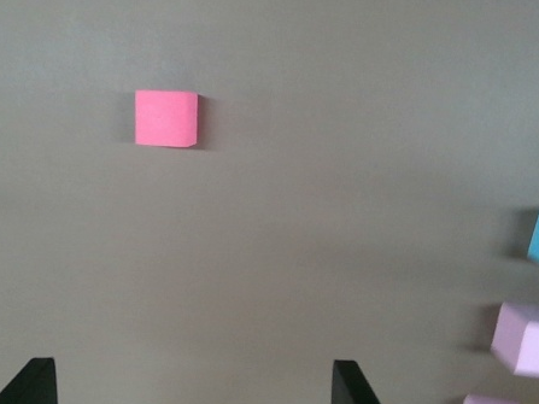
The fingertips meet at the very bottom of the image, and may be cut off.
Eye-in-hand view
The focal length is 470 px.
Input: Work out how much the end effector should move sideways and vertically to point at the pink cube seen at x=167, y=113.
a) right 52 millimetres, then up 137 millimetres b) left 52 millimetres, then down 137 millimetres c) left 52 millimetres, then up 137 millimetres d) right 52 millimetres, then down 137 millimetres
Output: c) left 52 millimetres, then up 137 millimetres
Input: How far past the fingertips, in the pointing direction, is the pink cube seen at x=167, y=113?
a) 252 millimetres b) 174 millimetres c) 528 millimetres d) 364 millimetres
Output: d) 364 millimetres
